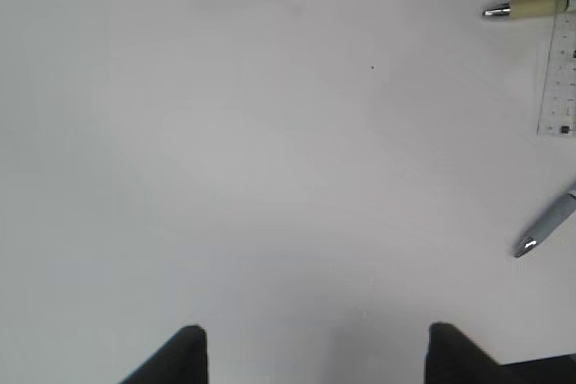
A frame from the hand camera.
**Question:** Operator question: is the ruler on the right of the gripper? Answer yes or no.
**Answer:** Yes

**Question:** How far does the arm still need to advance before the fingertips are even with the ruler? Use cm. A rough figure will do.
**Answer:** 27

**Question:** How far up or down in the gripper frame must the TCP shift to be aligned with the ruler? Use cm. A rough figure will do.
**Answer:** up by 7

